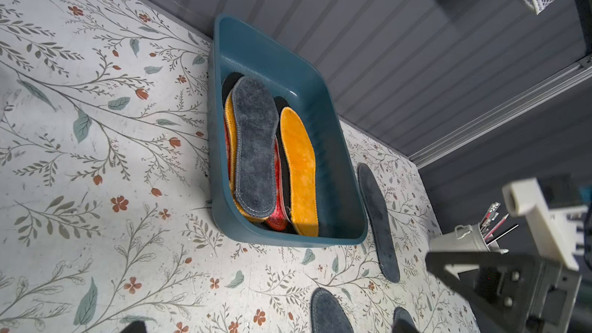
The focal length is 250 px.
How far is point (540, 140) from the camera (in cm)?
60.9
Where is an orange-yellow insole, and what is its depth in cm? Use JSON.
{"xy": [298, 147], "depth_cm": 41.5}
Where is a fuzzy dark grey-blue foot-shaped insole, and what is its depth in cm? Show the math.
Pixel: (376, 207)
Edges: (365, 164), (395, 282)
Span in pixels = √((395 - 365)² + (282 - 164)²) = 122 px
True span ≈ 25.4 cm
Depth = focal length × true span / span in pixels = 250 × 25.4 / 122 = 52.0 cm
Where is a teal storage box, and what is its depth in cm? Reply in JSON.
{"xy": [246, 52], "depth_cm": 45.0}
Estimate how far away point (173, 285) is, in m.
0.253
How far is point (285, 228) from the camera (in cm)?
35.4
